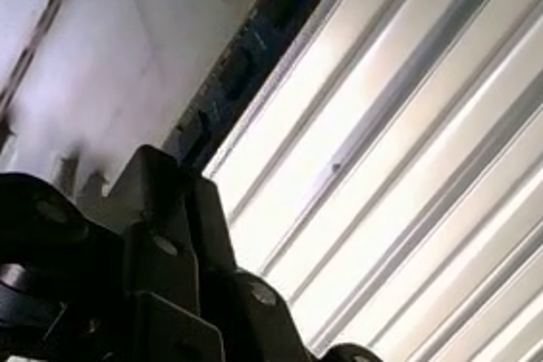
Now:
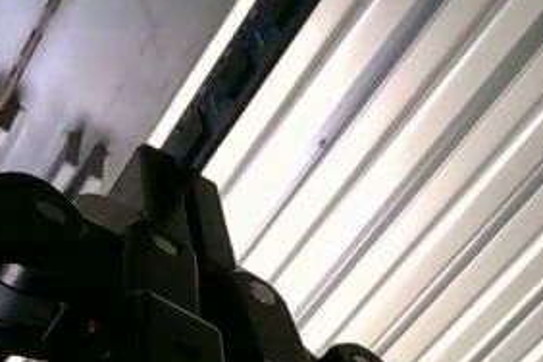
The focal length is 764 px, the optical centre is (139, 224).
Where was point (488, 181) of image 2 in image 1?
[515, 209]
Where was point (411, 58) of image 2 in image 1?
[434, 79]
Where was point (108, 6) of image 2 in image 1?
[106, 24]
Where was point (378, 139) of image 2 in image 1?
[397, 165]
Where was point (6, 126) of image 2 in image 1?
out of view
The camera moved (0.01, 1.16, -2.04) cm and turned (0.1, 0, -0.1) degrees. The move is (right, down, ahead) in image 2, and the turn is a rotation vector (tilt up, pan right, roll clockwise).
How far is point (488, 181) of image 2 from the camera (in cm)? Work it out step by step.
In image 1: (515, 209)
Lens distortion: small
Without the rotation = (515, 209) rotated by (-0.1, 0, 0.1) degrees = (515, 211)
Disparity in y = 211 - 181 = 30 px
Pixels from centre = 211 - 224 = -13 px
Depth = (focal length × move down - pixels from centre × move ahead) / disparity = (764 × 1.16 - (-13) × (-2.04)) / 30 = (886.24 - 26.52) / 30 = 859.72 / 30 = 28.7 cm
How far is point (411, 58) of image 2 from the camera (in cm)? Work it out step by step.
In image 1: (434, 79)
Lens distortion: small
Without the rotation = (434, 79) rotated by (-0.1, 0, 0.1) degrees = (434, 81)
Disparity in x = 434 - 411 = 23 px
Pixels from centre = 434 - 139 = 295 px
Depth = (focal length × move right - pixels from centre × move ahead) / disparity = (764 × 0.01 - 295 × (-2.04)) / 23 = (7.64 - (-601.8)) / 23 = 609.44 / 23 = 26.5 cm
